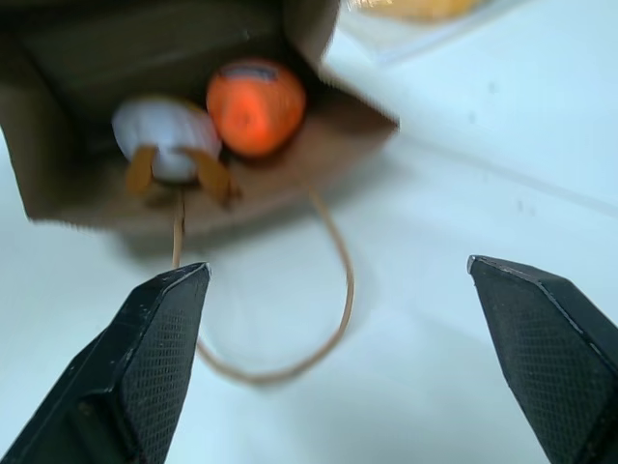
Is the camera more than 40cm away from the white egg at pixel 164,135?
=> no
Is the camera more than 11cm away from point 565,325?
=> no
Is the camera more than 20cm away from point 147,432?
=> no
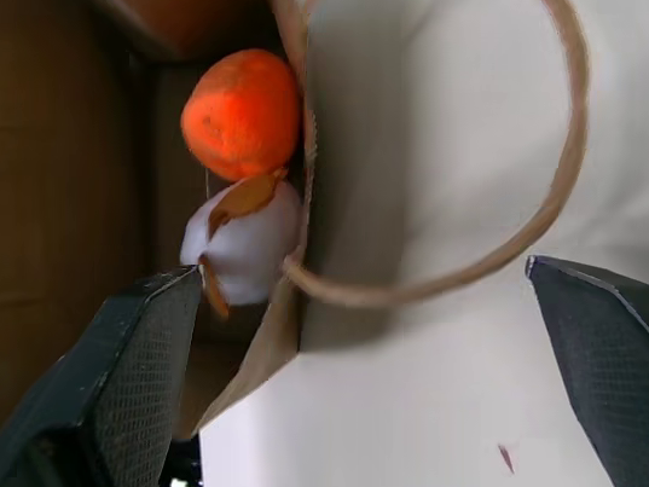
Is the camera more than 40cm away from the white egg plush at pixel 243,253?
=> no
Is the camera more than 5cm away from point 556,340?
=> yes
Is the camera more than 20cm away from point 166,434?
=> no
